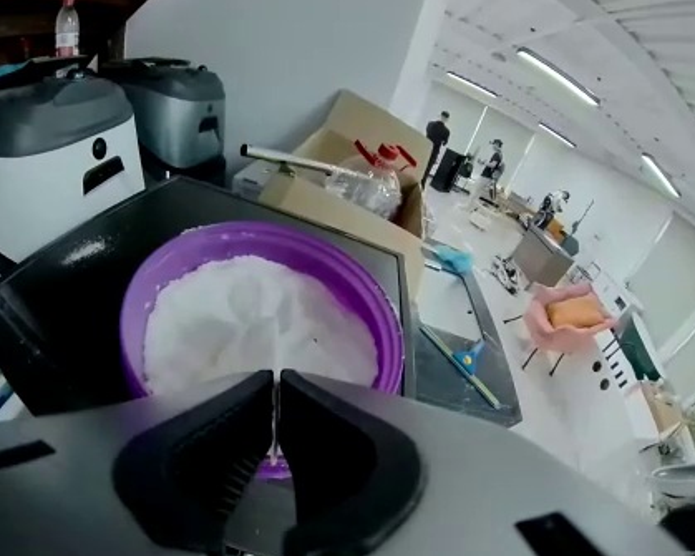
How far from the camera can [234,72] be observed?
964 millimetres

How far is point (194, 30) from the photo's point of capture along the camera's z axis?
77.9 cm

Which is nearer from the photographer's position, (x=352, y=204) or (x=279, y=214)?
(x=279, y=214)

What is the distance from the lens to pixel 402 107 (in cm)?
136.4

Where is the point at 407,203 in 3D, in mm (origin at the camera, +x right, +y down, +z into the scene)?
(287, -341, 1167)

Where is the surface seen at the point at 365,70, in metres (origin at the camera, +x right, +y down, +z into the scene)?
(0.144, -0.992, 1.014)

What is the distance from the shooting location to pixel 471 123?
14.560 ft

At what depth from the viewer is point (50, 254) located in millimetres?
207

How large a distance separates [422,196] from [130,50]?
187.9 cm

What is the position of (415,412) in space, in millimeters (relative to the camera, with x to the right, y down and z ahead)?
(23, 42, 78)

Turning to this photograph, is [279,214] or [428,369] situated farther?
[428,369]

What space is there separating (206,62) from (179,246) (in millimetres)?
1485

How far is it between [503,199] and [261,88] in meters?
5.867

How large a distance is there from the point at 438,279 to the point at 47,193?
1.335 metres

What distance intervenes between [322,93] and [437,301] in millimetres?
1110

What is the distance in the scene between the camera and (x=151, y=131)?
688mm

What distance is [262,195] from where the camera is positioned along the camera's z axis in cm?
67.9

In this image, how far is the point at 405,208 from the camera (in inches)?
44.96

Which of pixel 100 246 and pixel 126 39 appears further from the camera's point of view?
pixel 126 39

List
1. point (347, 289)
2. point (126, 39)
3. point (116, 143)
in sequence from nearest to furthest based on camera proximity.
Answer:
point (347, 289)
point (116, 143)
point (126, 39)

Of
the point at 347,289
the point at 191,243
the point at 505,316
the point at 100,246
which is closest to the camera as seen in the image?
the point at 191,243

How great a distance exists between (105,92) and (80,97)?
0.084m

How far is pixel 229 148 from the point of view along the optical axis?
48.65 inches
